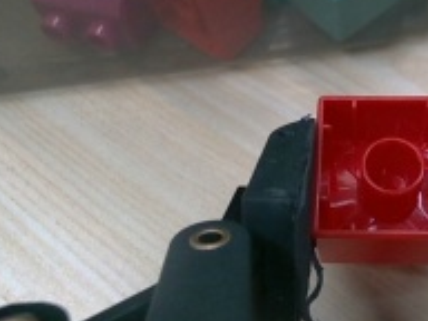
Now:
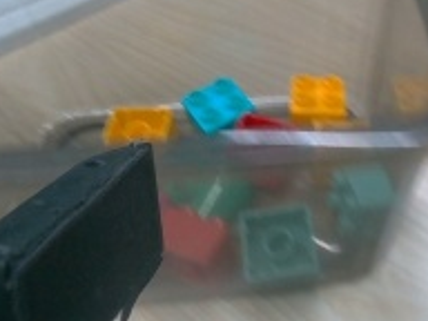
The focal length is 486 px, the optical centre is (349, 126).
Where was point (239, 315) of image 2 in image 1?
[267, 89]
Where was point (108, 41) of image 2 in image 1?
out of view
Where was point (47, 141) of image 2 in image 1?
out of view
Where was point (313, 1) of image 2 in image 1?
out of view
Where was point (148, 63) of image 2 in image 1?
out of view
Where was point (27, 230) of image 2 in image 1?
on the gripper
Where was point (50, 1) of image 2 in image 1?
out of view
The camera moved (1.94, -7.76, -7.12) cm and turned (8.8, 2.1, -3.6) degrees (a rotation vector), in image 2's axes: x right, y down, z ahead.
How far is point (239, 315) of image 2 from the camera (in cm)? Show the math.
Same point in image 1: (267, 89)
Lens distortion: small
Corrected for the turn = (267, 89) rotated by (-8.8, -2.1, 3.6) degrees = (249, 158)
Disparity in y = 158 - 315 = -157 px
Pixels from centre = 158 - 126 = 32 px
Depth = (focal length * move down - pixels from centre * move ahead) / disparity = (486 * (-7.76) - 32 * (-7.12)) / (-157) = (-3771.36 - (-227.84)) / (-157) = -3543.52 / (-157) = 22.6 cm
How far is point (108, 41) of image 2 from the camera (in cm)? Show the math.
Same point in image 1: out of view, so can't triangulate
Depth ≈ 27.4 cm
